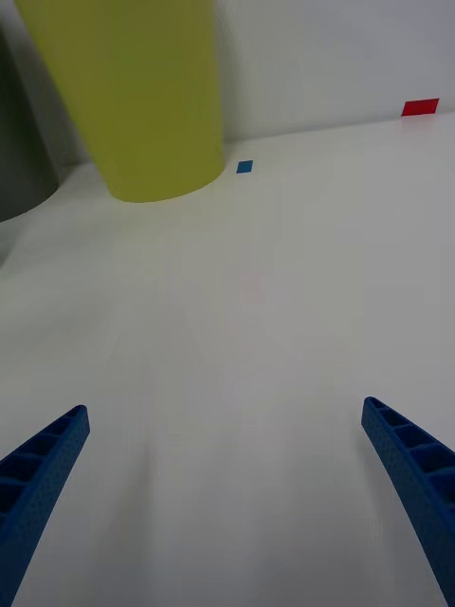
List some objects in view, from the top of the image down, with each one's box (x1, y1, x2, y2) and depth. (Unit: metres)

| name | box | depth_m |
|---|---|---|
| yellow cup | [17, 0, 224, 202] | 0.350 |
| red tape piece | [402, 99, 440, 117] | 0.517 |
| blue tape square | [237, 160, 253, 175] | 0.475 |

